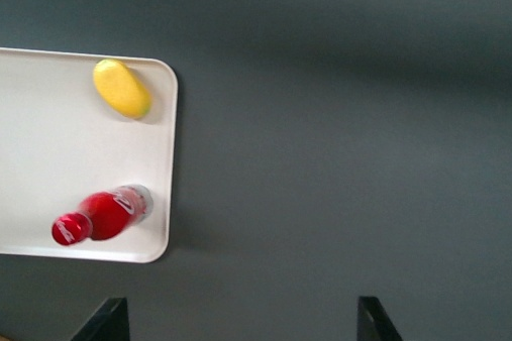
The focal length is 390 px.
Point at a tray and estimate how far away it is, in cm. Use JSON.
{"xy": [30, 141], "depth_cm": 50.6}
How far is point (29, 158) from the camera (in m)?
0.507
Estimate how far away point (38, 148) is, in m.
0.506
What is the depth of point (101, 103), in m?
0.507
